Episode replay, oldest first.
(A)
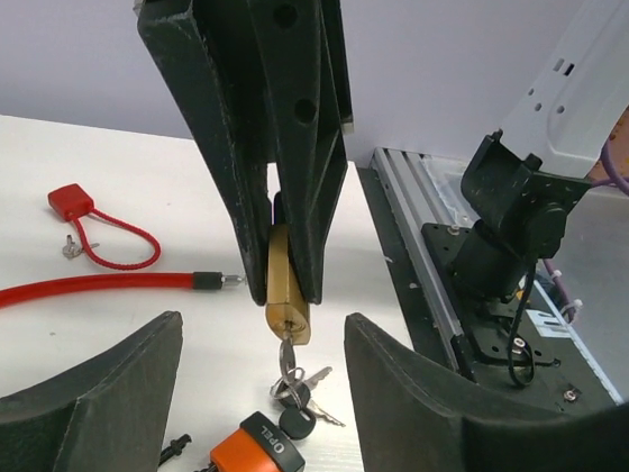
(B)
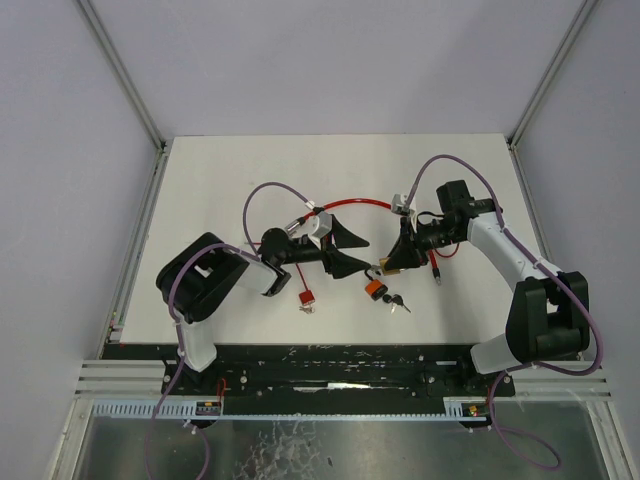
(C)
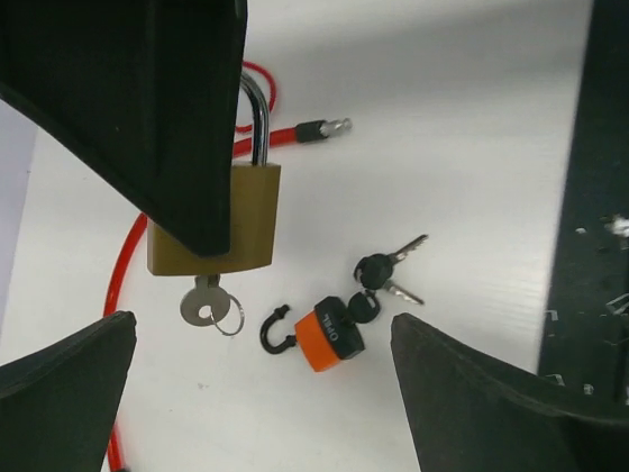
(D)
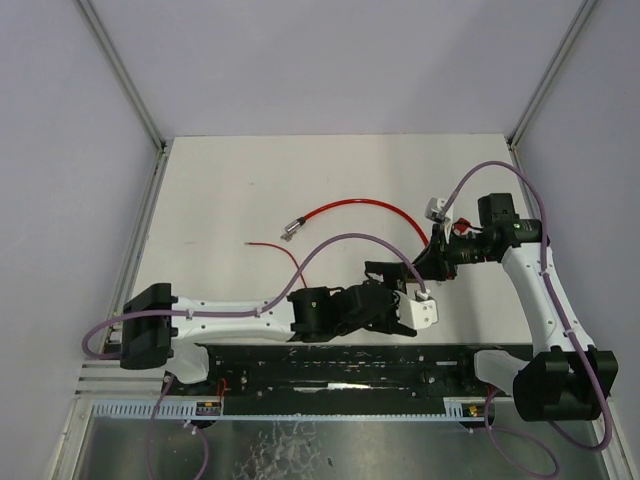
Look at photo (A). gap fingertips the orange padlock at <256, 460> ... 6 in
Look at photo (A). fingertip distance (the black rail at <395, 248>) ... 16 in
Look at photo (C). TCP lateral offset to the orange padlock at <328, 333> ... right by 2 in
